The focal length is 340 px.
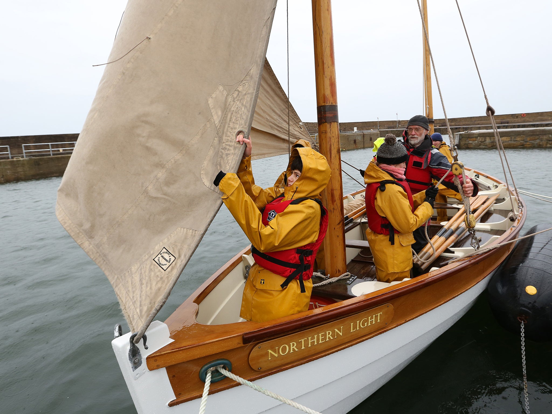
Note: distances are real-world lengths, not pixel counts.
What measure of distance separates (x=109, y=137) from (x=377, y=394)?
133 inches

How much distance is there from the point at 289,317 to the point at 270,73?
6.64 ft

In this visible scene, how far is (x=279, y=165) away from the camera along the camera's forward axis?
25.4 meters

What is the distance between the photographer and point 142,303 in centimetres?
187

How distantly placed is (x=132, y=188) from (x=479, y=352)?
4.26m

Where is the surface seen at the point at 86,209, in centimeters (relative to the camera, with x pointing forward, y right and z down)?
(191, -107, 1)

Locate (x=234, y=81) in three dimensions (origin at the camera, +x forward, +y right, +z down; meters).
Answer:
(2.21, -0.27, -0.82)

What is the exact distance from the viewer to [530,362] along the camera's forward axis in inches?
151

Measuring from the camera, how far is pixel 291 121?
3297 millimetres

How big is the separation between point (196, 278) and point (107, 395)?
2.93 metres

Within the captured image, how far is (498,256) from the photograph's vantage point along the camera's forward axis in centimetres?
425

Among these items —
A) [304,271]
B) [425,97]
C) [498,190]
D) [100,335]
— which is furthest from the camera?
[425,97]

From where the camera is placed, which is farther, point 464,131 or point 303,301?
point 464,131

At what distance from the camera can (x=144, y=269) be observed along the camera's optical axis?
6.37 feet

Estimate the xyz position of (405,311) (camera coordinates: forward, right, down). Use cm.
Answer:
(292, 112, 90)

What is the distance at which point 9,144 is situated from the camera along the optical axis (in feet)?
73.2

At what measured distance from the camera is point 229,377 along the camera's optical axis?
2.15 m

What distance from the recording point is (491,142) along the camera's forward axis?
83.9 feet

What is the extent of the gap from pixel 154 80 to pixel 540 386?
457 cm

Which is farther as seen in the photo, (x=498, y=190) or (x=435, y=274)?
(x=498, y=190)

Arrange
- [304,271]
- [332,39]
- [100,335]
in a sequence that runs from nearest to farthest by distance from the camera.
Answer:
[304,271]
[332,39]
[100,335]

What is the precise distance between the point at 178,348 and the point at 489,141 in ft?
96.8

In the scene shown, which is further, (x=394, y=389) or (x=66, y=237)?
(x=66, y=237)
